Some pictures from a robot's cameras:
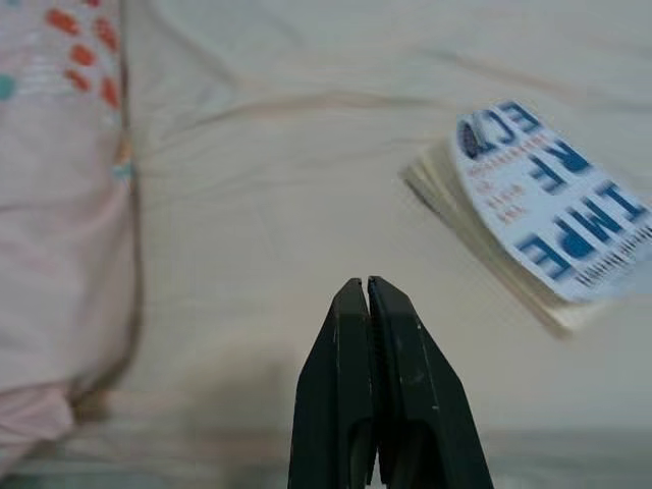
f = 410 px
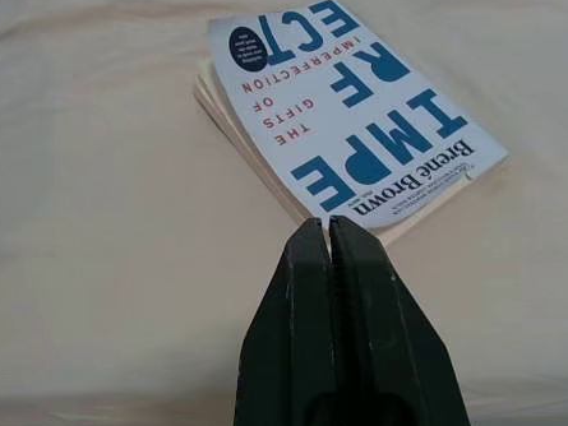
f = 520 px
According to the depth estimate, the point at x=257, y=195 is 0.368 m from the camera.
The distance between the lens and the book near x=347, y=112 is 0.362 m.
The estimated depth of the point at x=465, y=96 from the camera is 0.377 m.
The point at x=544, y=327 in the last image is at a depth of 0.312 m.
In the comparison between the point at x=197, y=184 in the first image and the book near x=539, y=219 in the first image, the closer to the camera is the book near x=539, y=219 in the first image.
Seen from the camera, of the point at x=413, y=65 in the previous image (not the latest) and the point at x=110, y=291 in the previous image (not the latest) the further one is the point at x=413, y=65 in the previous image (not the latest).
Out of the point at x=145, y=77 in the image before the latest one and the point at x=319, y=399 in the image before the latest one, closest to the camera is the point at x=319, y=399 in the image before the latest one.
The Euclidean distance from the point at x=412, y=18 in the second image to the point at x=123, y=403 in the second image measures 0.360 m.
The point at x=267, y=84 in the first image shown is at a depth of 0.475 m.
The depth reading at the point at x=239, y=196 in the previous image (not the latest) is 0.408 m.
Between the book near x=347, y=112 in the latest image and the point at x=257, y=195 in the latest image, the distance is 0.087 m.
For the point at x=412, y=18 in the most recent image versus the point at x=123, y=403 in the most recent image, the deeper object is the point at x=412, y=18 in the most recent image.
